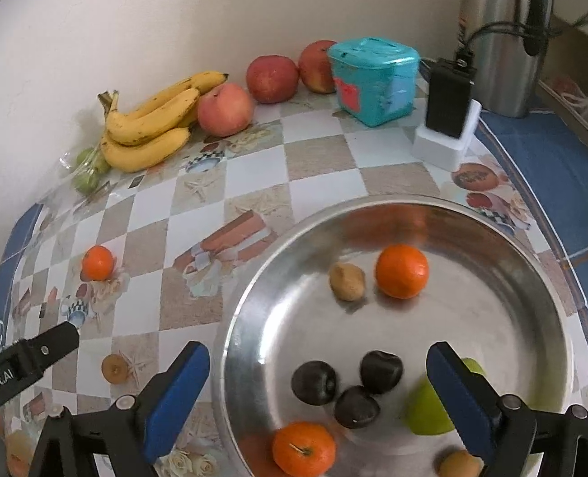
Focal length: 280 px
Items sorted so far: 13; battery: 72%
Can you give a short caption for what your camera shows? Sorting fruit on a table
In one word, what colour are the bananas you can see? Yellow
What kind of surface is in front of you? a table with a checked cover
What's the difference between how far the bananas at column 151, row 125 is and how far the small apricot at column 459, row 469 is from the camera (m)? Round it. 0.22
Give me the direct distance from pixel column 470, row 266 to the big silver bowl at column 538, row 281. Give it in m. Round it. 0.06
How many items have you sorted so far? 13 items
